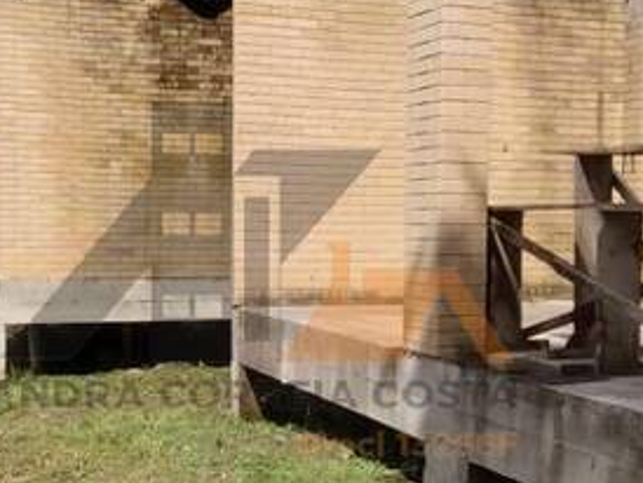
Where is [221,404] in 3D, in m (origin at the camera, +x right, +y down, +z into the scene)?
(-0.85, 1.38, 8.74)

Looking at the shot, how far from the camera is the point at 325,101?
812 cm

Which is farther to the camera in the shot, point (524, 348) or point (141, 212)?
point (141, 212)

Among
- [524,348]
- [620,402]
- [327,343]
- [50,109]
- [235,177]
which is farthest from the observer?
[50,109]

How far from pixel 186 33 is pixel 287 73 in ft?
9.61

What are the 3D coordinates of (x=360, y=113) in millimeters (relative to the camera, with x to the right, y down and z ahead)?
(292, -996, 8257)

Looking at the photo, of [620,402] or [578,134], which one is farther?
[578,134]

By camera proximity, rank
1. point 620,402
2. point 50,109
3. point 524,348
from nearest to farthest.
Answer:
point 620,402 < point 524,348 < point 50,109

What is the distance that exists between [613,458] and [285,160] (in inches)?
178

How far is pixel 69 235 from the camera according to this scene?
10.0 metres

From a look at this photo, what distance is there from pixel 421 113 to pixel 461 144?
0.89ft

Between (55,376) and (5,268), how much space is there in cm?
148

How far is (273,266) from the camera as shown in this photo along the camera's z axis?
8003mm

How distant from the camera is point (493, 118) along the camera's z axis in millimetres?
8303

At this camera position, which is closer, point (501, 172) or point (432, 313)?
point (432, 313)

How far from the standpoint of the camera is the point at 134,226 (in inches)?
404

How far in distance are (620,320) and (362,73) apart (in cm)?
415

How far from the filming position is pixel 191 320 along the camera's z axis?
10295 mm

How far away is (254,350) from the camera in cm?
771

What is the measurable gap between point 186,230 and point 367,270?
2675 mm

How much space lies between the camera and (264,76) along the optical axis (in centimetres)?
790

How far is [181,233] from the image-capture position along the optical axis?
33.9 feet

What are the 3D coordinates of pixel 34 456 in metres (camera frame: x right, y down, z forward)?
(-1.95, 1.45, 6.90)
